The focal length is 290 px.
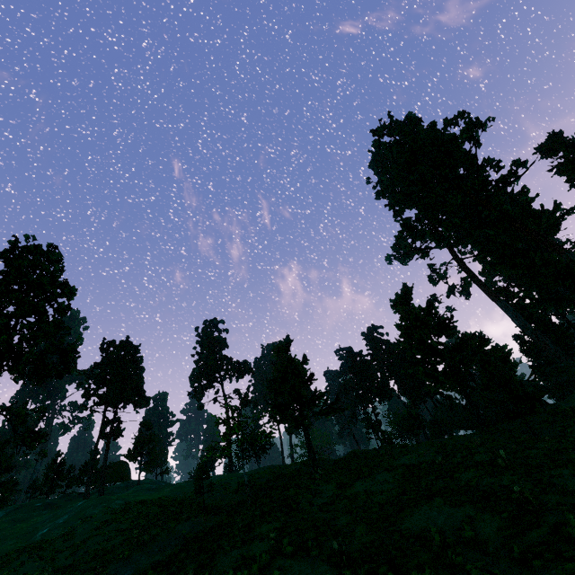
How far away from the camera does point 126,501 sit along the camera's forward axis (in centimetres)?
2992

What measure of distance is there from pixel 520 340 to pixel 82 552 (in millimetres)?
71267

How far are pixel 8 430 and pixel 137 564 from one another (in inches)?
3642

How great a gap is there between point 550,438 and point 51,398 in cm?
10063

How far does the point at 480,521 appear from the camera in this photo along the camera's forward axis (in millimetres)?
10367

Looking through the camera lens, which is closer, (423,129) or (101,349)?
(423,129)

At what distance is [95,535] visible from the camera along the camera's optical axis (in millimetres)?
22859

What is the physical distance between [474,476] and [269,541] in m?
9.80

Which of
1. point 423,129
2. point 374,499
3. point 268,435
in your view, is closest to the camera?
point 374,499

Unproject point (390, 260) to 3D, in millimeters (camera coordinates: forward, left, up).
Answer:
(63812, -22833, 5883)

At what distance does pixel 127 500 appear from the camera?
1188 inches

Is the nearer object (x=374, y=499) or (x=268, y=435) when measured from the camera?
(x=374, y=499)

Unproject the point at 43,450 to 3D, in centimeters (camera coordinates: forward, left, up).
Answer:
(1953, 1657, -1108)

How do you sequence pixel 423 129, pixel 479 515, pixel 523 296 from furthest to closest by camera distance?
pixel 523 296, pixel 423 129, pixel 479 515

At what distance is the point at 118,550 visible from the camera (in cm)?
1877

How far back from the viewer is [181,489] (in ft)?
109

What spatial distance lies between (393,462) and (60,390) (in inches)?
3696

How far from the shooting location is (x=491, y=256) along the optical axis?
2093 inches

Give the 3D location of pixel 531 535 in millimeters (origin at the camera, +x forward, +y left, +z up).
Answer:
(9000, -7636, -7748)

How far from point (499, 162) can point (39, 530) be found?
68495mm

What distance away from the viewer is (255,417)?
74.4m

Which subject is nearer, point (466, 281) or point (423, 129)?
point (423, 129)

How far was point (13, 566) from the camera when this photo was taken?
20.9m
